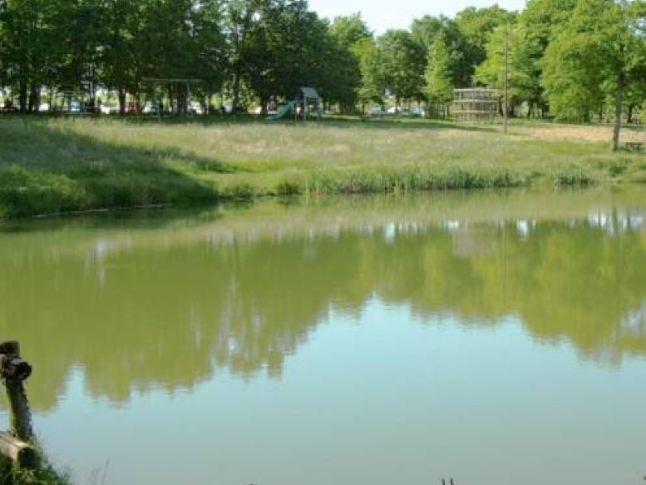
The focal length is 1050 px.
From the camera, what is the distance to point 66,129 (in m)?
35.2

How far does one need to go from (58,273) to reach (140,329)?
5.06 meters

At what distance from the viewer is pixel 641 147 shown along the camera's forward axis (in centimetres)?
4298

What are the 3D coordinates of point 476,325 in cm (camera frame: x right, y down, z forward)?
(192, 104, 1303)

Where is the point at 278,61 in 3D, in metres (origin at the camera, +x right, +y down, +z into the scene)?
(-2.59, -10.75, 62.58)

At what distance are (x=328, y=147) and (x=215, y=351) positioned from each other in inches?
1083

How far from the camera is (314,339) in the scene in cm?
1226

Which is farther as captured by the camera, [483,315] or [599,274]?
[599,274]

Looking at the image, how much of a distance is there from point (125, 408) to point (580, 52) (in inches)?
1360

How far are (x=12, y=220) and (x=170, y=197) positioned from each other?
17.3 feet

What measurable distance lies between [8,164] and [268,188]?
7.50 m

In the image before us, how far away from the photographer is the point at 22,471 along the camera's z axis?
18.9 feet

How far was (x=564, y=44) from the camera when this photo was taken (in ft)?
136

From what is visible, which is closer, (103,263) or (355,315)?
(355,315)

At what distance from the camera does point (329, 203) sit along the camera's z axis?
3035 centimetres

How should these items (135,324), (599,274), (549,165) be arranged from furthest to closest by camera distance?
(549,165) > (599,274) > (135,324)

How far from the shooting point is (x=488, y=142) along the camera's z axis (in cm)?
4261

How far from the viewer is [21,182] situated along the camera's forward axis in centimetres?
2673

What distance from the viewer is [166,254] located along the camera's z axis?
19.4 meters

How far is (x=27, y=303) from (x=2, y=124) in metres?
21.9

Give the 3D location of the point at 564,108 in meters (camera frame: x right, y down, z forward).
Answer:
(9.93, -5.50, 42.61)

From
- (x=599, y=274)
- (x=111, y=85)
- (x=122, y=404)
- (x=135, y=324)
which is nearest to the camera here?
(x=122, y=404)

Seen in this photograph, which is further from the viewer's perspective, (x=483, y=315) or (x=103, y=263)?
(x=103, y=263)
